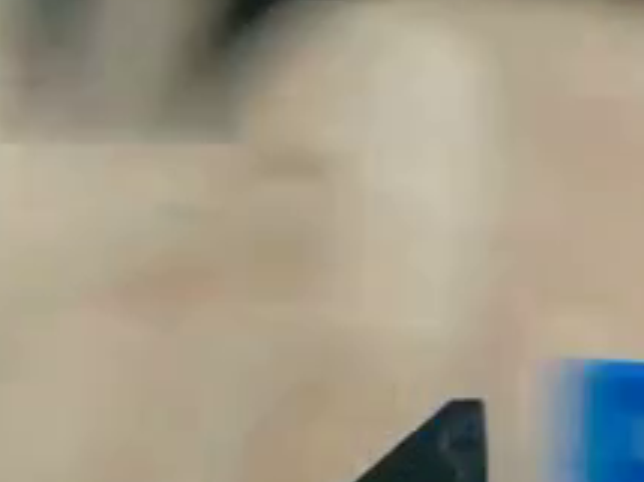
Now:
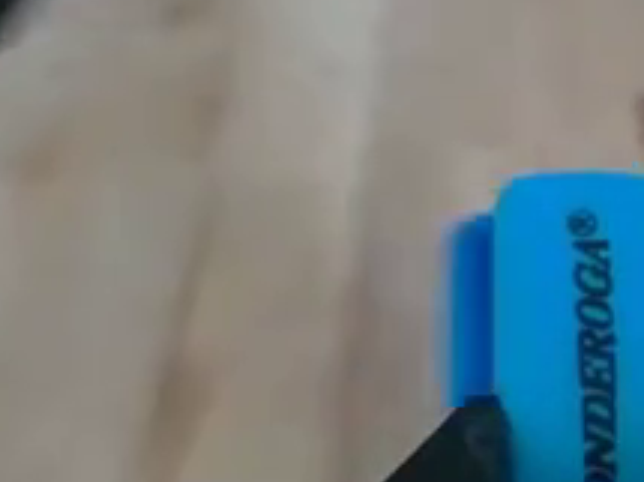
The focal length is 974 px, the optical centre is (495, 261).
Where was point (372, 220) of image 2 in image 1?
[473, 372]
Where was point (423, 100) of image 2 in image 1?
[522, 266]
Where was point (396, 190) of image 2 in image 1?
[496, 346]
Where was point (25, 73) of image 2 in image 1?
[149, 209]
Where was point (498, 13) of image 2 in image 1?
[593, 193]
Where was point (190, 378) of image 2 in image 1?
out of view
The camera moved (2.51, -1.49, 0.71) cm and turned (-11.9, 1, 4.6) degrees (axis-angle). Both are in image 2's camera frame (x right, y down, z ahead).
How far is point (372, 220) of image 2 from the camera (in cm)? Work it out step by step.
In image 1: (473, 372)
Lens distortion: small
With the camera's turn undone = (473, 372) rotated by (11.9, -1, -4.6) degrees = (457, 171)
Parallax in x = 457 - 372 = 85 px
Pixels from centre = 457 - 495 = -38 px
Depth = (focal length × move right - pixels from centre × move ahead) / parallax = (974 × 2.51 - (-38) × 0.71) / 85 = (2444.74 - (-26.98)) / 85 = 2471.72 / 85 = 29.1 cm
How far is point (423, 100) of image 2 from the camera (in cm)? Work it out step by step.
In image 1: (522, 266)
Lens distortion: small
With the camera's turn undone = (522, 266) rotated by (11.9, -1, -4.6) degrees = (497, 60)
Parallax in x = 497 - 423 = 74 px
Pixels from centre = 497 - 495 = 2 px
Depth = (focal length × move right - pixels from centre × move ahead) / parallax = (974 × 2.51 - 2 × 0.71) / 74 = (2444.74 - 1.42) / 74 = 2443.32 / 74 = 33.0 cm
